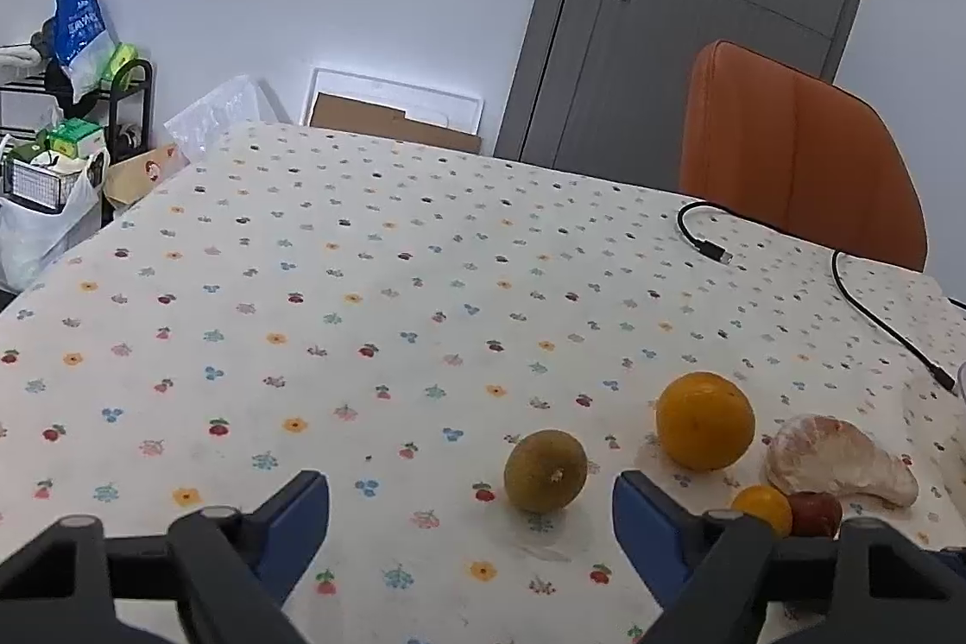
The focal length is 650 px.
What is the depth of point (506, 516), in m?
0.20
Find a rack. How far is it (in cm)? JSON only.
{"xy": [110, 94], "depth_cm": 137.9}
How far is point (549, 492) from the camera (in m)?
0.19
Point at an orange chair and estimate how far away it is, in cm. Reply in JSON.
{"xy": [801, 161], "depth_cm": 71.0}
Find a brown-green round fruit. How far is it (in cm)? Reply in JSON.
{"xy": [544, 471], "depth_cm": 19.2}
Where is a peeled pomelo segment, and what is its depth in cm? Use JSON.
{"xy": [837, 463], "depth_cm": 24.0}
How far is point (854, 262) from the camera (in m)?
0.54
